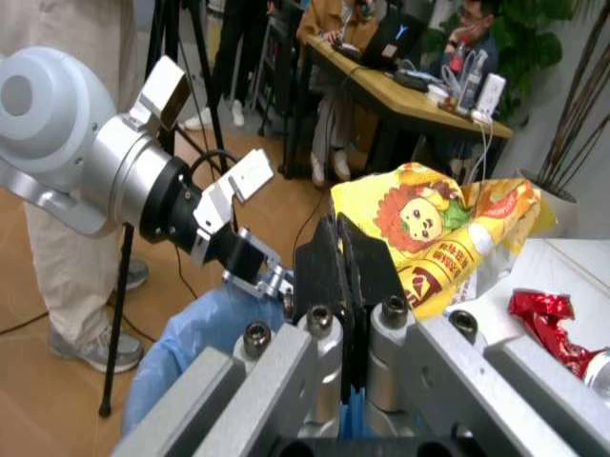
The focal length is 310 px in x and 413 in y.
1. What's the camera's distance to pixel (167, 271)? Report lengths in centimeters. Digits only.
134.4
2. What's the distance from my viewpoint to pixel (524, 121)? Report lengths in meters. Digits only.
2.409
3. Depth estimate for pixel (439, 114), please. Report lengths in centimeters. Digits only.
129.4
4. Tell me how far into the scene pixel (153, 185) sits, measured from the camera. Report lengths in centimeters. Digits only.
30.9
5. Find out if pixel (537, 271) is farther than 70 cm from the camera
no
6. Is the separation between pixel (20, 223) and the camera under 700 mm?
no
